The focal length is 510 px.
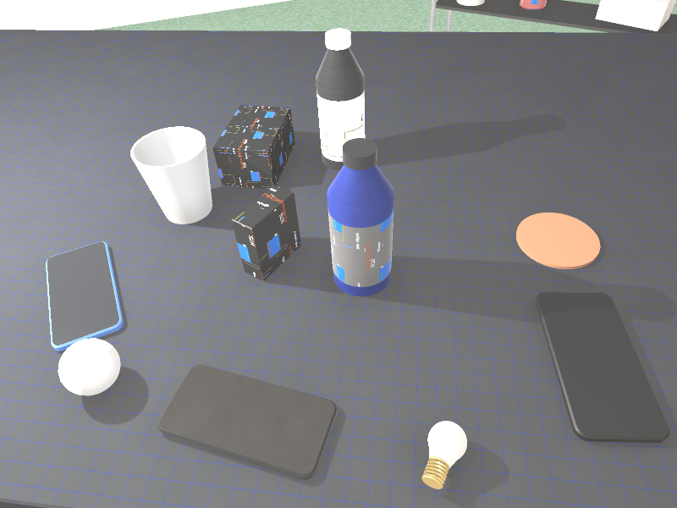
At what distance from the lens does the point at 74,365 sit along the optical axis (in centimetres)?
43.1

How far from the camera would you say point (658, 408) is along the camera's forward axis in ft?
1.380

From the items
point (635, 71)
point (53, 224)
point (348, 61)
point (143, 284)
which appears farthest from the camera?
point (635, 71)

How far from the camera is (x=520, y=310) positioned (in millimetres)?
509

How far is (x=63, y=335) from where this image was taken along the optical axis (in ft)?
1.650

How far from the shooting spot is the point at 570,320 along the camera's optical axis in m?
0.488

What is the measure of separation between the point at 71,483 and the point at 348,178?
33.7 centimetres

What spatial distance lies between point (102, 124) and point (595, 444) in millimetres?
791

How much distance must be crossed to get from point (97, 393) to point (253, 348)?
141mm

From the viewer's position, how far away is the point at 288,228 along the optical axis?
553 millimetres

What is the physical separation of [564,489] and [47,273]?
549 mm

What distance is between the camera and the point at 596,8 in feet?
5.588

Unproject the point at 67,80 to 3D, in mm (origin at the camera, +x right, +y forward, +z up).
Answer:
(-492, 924, 314)

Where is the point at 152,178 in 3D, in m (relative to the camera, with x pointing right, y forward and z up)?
(-0.207, 0.567, 0.084)

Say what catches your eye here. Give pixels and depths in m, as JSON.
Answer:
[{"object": "cup", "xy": [177, 180], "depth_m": 0.570}, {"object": "coaster", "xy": [558, 240], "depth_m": 0.570}, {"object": "ball", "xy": [89, 367], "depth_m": 0.433}, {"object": "phone", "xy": [250, 420], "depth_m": 0.430}]

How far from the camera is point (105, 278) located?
1.822 feet

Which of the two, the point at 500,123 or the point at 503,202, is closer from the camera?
the point at 503,202

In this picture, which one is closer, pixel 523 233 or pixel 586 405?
pixel 586 405
